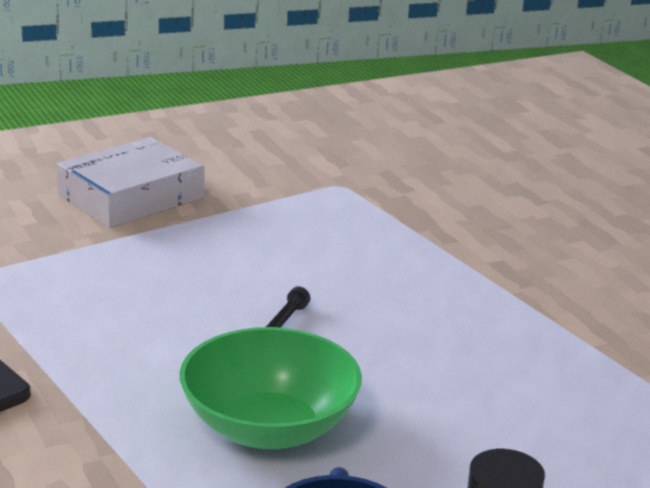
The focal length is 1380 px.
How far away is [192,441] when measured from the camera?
793 millimetres

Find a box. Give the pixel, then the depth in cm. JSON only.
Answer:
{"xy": [130, 181], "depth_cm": 103.6}

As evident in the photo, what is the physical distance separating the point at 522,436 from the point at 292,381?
14.2 centimetres

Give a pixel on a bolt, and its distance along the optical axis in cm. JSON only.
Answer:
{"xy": [293, 304], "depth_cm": 91.7}

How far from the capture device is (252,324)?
0.91 metres

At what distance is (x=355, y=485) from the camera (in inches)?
24.73

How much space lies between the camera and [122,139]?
3.861 ft

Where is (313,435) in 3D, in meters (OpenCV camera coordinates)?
(-0.006, 0.107, 0.767)

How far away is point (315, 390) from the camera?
2.715 ft

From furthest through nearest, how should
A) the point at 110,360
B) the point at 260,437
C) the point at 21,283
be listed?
the point at 21,283 > the point at 110,360 > the point at 260,437

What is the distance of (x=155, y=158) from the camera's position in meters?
1.08

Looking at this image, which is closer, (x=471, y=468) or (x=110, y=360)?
(x=471, y=468)

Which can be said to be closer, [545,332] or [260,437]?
[260,437]

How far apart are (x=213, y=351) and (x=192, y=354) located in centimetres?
1.9

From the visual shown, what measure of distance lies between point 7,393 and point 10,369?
2.6 centimetres

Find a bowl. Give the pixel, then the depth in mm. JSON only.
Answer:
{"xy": [270, 385], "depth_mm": 836}

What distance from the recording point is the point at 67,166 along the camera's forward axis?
105.6 centimetres

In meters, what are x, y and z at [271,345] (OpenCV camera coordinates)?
(-0.033, 0.062, 0.841)

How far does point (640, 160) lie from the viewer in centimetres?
118.9

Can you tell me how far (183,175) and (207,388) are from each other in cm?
28.1
